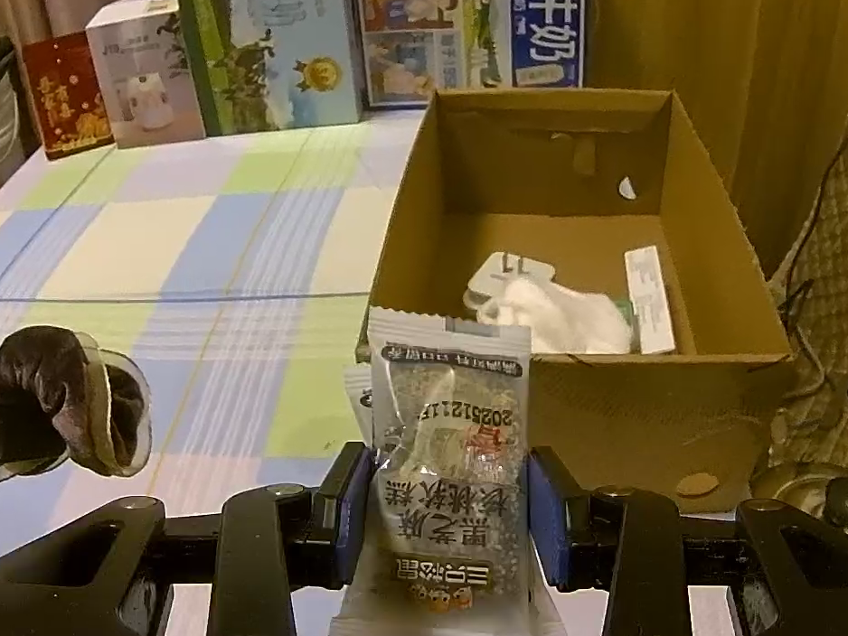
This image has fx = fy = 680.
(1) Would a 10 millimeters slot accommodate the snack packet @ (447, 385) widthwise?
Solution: No.
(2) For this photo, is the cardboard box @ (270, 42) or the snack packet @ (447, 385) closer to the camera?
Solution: snack packet
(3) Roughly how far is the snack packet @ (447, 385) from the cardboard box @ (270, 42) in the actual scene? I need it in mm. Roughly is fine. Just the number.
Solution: 717
